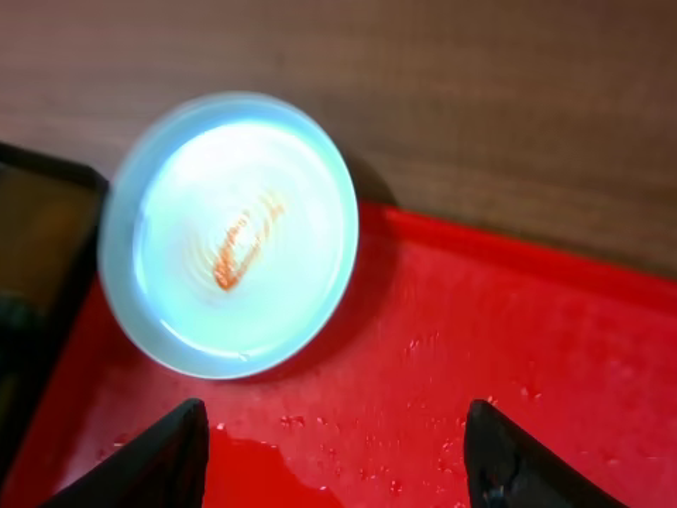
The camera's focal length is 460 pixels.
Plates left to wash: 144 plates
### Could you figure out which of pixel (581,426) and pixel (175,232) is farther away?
pixel (175,232)

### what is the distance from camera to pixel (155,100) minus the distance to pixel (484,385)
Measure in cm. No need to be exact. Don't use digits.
twelve centimetres

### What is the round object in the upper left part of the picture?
A plate or shallow dish

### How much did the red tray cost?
The photo doesn't show what the red tray cost, so I can't tell.

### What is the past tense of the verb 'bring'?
Brought

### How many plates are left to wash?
There are 144 plates left to wash.

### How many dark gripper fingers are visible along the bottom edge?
Two

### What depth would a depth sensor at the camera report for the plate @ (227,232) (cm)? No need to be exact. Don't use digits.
thirty-one centimetres

